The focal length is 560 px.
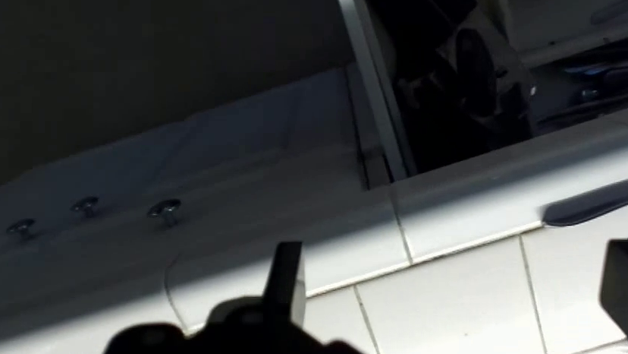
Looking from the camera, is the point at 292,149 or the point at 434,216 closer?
the point at 434,216

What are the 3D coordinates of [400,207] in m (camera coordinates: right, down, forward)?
(0.056, 0.019, 0.353)

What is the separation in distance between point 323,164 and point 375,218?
7.46 inches

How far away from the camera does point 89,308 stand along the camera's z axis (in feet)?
1.253

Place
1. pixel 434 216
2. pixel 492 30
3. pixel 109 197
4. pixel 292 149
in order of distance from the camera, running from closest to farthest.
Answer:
pixel 434 216 < pixel 492 30 < pixel 292 149 < pixel 109 197

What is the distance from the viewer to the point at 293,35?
1.229 metres

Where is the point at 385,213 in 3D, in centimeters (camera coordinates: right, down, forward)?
(4.6, 2.3, 35.4)

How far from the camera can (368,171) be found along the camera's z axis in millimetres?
497

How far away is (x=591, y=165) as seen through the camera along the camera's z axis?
0.328m

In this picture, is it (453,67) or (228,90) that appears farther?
(228,90)

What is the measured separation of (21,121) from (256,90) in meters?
0.548

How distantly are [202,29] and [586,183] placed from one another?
1.046 m

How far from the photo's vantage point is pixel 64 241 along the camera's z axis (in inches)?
22.43

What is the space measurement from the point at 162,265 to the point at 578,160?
284mm

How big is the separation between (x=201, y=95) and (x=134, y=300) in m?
0.952

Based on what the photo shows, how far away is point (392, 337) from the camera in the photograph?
375 millimetres

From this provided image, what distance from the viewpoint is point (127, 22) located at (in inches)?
49.03

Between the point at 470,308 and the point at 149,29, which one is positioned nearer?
the point at 470,308

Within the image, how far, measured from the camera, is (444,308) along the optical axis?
0.365 metres

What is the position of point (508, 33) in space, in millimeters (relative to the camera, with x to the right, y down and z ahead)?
(166, -122, 467)

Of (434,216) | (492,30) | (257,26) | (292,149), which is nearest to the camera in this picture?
(434,216)

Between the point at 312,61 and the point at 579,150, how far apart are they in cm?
95.3

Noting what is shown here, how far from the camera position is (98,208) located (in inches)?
25.97
